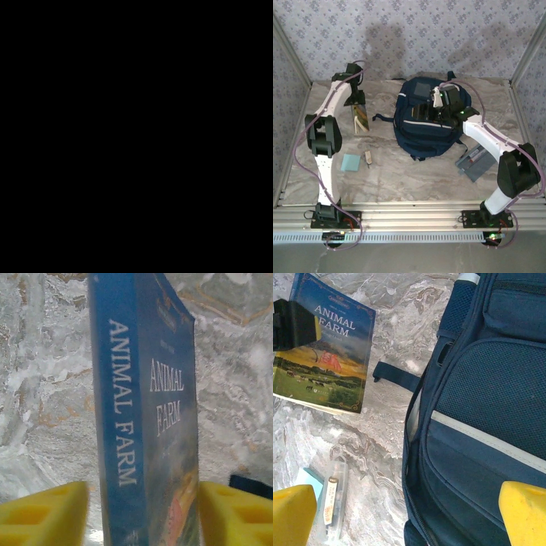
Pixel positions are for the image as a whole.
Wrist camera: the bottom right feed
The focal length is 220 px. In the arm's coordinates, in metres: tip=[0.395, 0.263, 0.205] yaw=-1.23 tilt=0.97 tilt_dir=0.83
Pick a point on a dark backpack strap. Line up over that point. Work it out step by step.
Dark backpack strap: at (393, 378)
Spot straight below the gripper: (489, 492)
Offset right in the picture ≈ -0.136 m
Offset up in the picture ≈ 0.169 m
Picture right, in the arm's axes = (cos(yaw), sin(yaw)) = (cos(-1.23), sin(-1.23)) = (0.334, -0.942)
Picture up, in the arm's axes = (-sin(yaw), cos(yaw)) = (0.942, 0.334)
Move = offset right × picture right + offset up × picture up = -0.136 × (0.334, -0.942) + 0.169 × (0.942, 0.334) = (0.114, 0.185) m
Target = tip + move = (0.395, 0.263) + (0.114, 0.185) = (0.509, 0.448) m
Distance to move = √(0.114² + 0.185²) = 0.217 m
Already lined up (within 0.02 m)? 0.217 ≥ 0.02, so no
